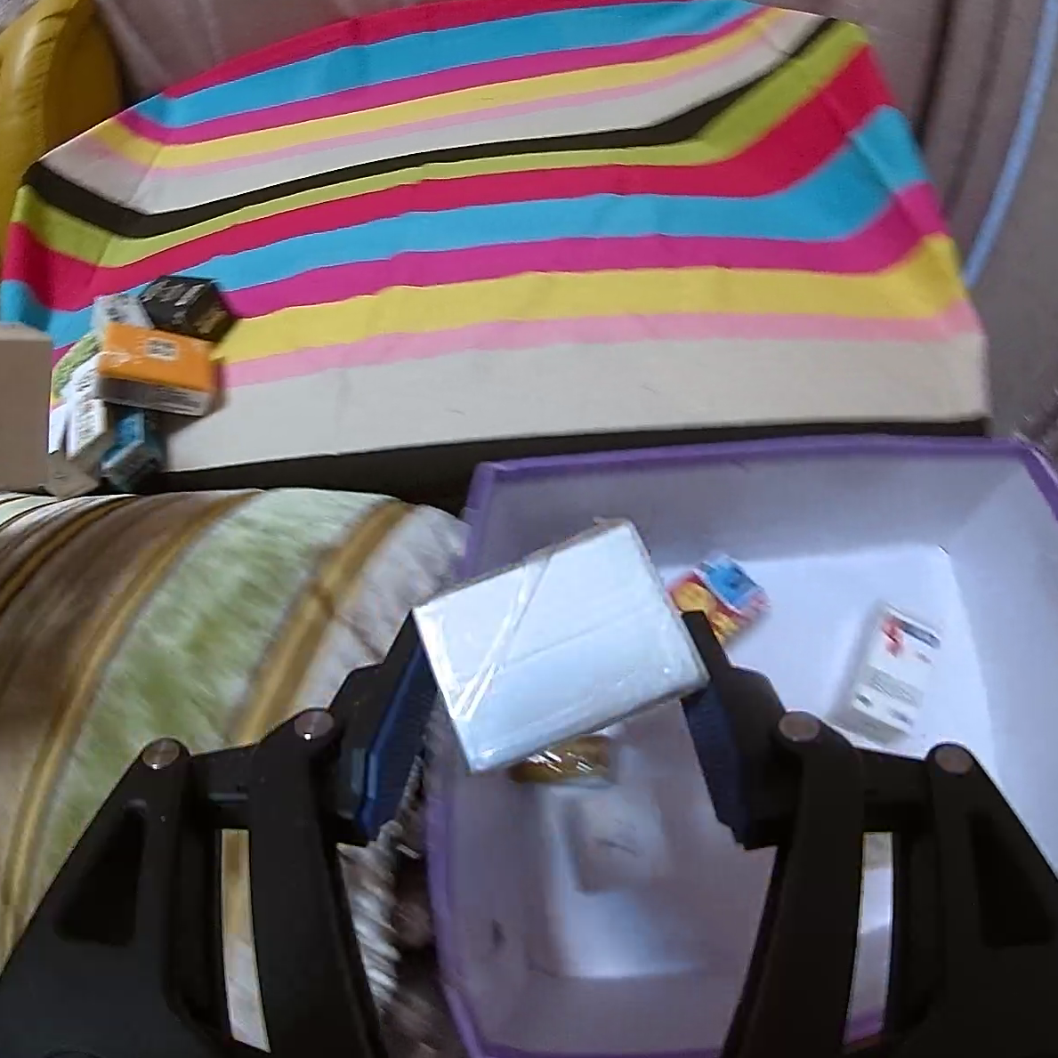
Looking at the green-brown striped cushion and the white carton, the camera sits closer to the green-brown striped cushion.
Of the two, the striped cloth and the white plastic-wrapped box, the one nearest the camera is the white plastic-wrapped box.
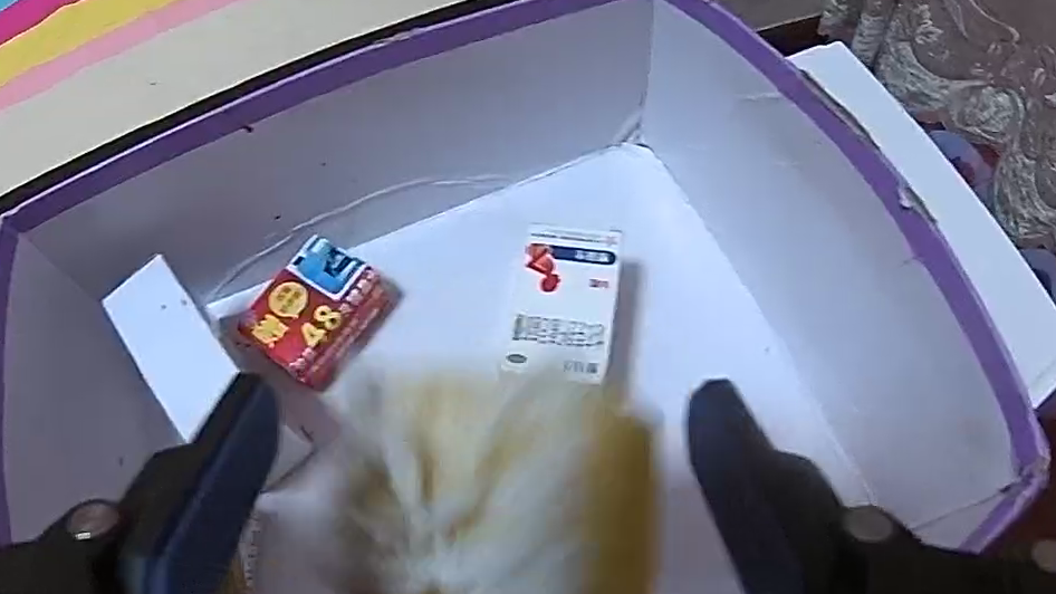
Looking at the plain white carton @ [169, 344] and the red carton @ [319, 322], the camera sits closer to the plain white carton.
